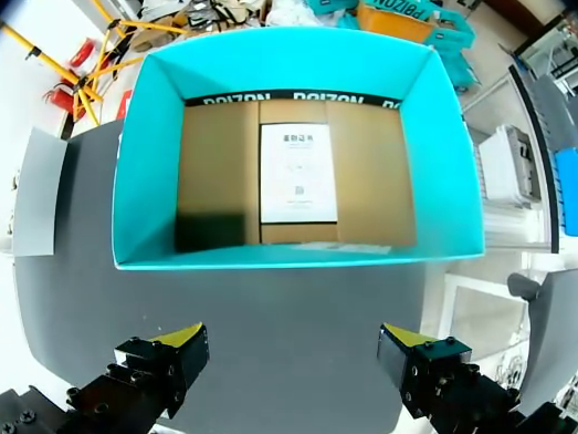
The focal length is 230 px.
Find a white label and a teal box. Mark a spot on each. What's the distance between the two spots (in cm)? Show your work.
White label: at (297, 181), depth ~ 34.6 cm
Teal box: at (398, 73), depth ~ 25.5 cm
Offset in the image plane ~ 22.2 cm
Depth offset = 34.6 - 25.5 = 9.1 cm
Total distance = sqrt(offset in the image plane**2 + depth offset**2) = sqrt(22.2**2 + 9.1**2) = 24.0 cm
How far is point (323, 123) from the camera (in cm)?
34.3
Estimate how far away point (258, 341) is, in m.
0.350
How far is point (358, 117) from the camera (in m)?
0.341
